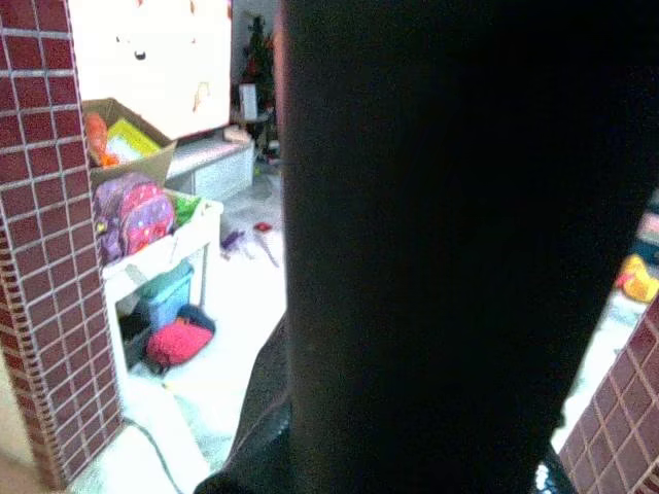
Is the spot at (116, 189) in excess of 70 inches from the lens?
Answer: no
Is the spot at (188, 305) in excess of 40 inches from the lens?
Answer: yes
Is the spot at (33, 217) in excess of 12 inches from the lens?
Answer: yes
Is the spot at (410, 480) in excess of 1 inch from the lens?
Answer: yes
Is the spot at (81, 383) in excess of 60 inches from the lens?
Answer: no
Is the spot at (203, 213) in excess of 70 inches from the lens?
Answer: no
